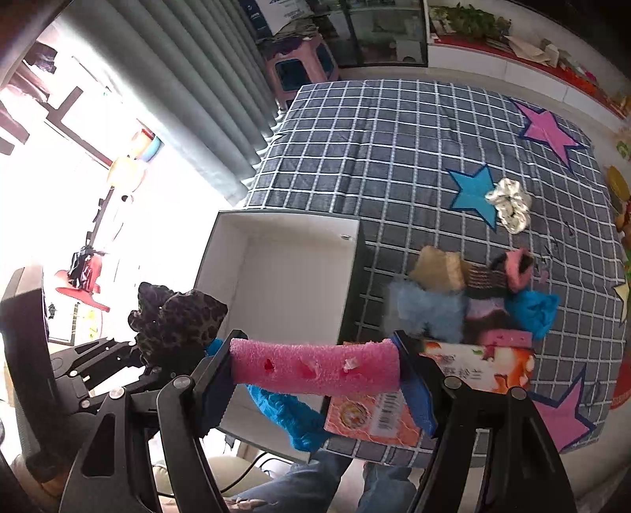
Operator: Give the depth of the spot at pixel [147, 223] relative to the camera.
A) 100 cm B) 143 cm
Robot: B
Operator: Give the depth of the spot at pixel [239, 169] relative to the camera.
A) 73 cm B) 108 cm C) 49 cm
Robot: B
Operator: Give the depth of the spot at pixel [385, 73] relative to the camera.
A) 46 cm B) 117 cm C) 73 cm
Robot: B
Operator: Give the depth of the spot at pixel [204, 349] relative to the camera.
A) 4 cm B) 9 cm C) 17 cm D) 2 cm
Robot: C
